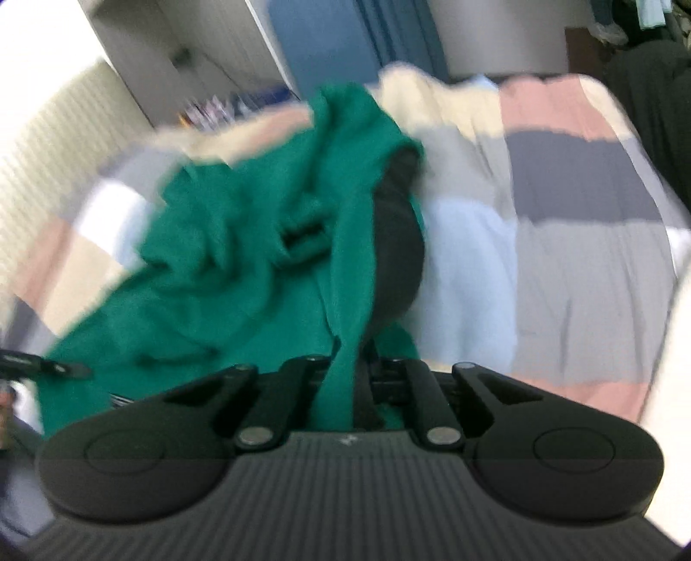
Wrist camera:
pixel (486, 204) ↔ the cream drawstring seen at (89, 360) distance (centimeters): no cream drawstring in this image
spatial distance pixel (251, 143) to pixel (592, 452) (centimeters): 79.3
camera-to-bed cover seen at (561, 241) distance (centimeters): 26.0
